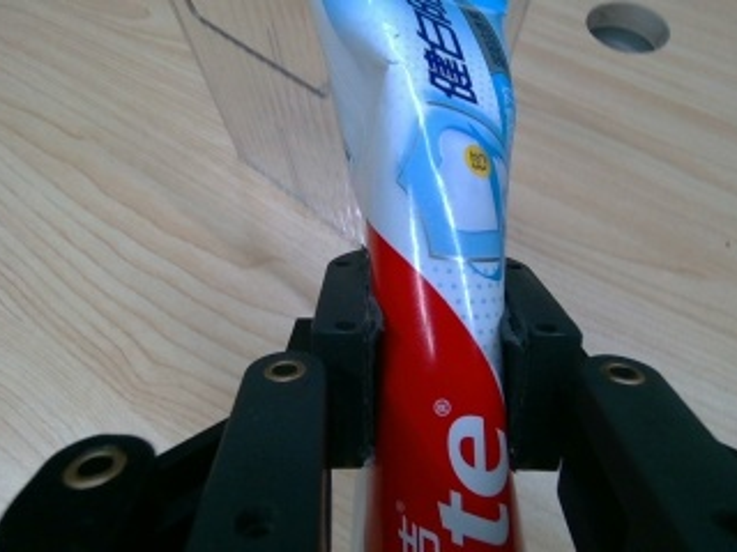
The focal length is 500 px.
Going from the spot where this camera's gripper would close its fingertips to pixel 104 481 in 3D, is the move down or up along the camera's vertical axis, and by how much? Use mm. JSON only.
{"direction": "down", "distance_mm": 17}

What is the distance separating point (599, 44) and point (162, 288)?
278 mm

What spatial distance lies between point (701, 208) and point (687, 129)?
5.2cm

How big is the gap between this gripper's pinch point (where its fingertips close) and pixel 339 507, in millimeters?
103

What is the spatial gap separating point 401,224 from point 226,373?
0.143m

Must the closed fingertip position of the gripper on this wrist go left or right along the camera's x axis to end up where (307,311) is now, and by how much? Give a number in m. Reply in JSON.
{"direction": "left", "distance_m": 0.038}

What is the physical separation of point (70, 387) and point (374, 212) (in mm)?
175

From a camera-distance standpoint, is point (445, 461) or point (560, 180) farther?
point (560, 180)

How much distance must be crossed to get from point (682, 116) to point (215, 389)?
27.3 centimetres

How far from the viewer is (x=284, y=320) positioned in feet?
0.699

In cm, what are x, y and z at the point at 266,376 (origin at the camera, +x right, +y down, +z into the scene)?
(-1.5, 1.4, 7.2)

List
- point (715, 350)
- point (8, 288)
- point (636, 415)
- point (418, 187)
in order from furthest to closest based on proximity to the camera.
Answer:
point (8, 288)
point (715, 350)
point (418, 187)
point (636, 415)

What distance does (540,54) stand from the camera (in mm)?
290

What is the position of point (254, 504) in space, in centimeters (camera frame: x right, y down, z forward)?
(-1.1, 2.3, 5.1)

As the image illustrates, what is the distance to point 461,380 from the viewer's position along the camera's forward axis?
3.07 inches

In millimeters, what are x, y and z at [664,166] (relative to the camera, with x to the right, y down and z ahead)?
(149, -55, 247)

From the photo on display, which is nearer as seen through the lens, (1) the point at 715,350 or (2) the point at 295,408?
(2) the point at 295,408

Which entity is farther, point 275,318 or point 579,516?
point 275,318

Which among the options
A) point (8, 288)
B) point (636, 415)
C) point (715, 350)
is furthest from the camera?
point (8, 288)

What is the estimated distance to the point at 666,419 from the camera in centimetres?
6.2

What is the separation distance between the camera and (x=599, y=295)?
0.214m

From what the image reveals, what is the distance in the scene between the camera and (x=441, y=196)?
0.271 feet

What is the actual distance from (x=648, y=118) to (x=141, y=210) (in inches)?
10.45

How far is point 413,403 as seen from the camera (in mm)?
79

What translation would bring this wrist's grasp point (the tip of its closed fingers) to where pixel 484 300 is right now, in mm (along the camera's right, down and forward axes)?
(7, -3, -31)

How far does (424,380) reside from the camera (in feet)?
0.259

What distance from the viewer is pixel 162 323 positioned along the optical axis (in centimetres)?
21.4
